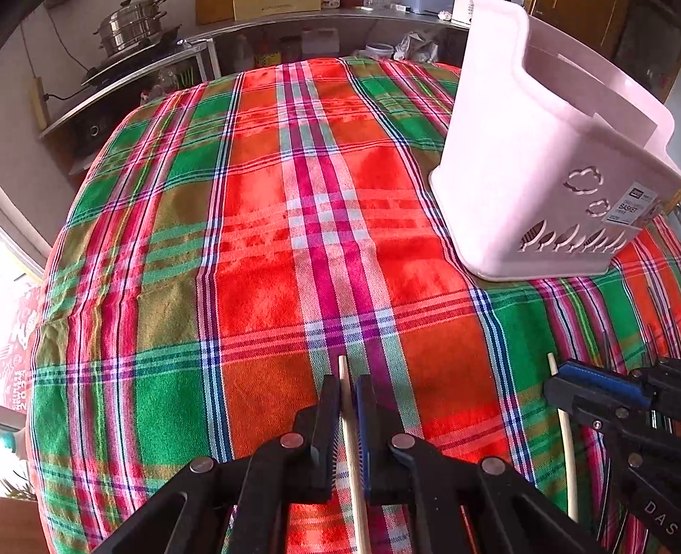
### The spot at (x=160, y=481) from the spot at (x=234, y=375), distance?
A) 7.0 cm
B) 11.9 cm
A

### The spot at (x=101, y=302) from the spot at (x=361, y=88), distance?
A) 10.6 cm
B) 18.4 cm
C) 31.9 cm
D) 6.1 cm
C

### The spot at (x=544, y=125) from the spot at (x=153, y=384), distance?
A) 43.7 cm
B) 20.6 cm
B

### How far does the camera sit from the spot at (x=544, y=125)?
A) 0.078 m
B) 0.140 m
A

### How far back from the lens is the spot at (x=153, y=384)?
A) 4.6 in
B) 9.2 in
A

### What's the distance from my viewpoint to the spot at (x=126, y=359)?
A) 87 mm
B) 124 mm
B

